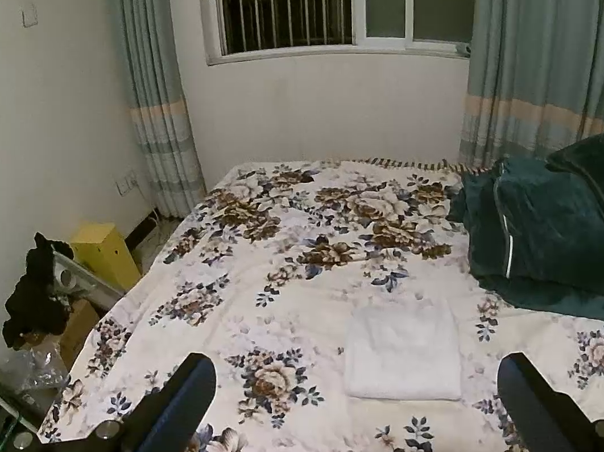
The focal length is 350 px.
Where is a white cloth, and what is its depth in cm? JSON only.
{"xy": [402, 352], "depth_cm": 75.2}
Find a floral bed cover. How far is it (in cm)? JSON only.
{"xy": [296, 255], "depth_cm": 108.3}
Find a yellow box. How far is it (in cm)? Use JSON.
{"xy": [105, 250], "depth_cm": 143.6}
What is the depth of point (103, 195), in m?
1.69
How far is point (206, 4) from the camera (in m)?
1.46
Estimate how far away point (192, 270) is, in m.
1.04
